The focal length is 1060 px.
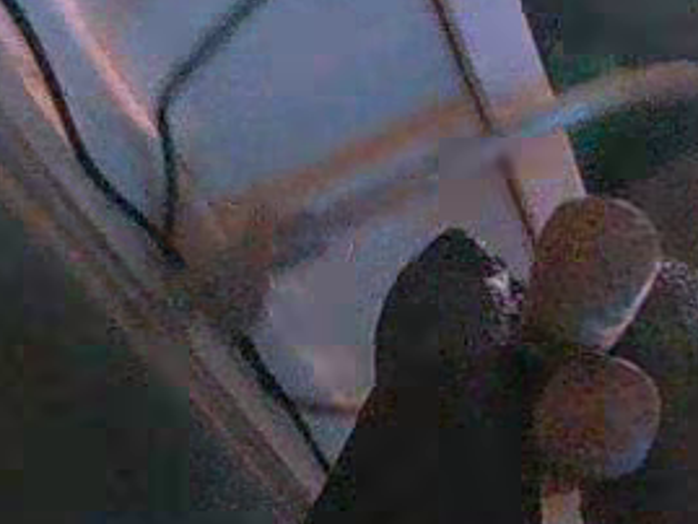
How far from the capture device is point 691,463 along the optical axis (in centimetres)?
6.7

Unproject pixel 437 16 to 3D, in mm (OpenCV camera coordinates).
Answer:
(47, -129, 552)

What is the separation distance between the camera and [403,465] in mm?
70

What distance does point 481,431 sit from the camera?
7.1 cm

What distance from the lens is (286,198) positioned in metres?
0.589

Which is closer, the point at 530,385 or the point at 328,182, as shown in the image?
the point at 530,385

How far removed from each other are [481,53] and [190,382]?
0.232 m

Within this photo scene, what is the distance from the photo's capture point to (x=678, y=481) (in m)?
0.067

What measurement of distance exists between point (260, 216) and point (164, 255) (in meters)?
0.054

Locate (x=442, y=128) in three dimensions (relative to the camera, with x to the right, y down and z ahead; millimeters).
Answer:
(52, -73, 579)

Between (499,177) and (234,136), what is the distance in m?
0.150

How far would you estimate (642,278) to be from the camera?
77mm

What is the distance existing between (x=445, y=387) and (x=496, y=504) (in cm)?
1.1

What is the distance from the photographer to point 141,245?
55.9 cm

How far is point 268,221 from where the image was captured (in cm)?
51.8

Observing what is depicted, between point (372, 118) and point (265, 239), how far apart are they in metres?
0.110

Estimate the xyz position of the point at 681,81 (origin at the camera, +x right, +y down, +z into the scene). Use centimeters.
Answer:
(15.9, -8.6, 48.9)

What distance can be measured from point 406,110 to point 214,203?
11.7 centimetres

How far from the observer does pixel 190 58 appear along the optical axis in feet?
1.774
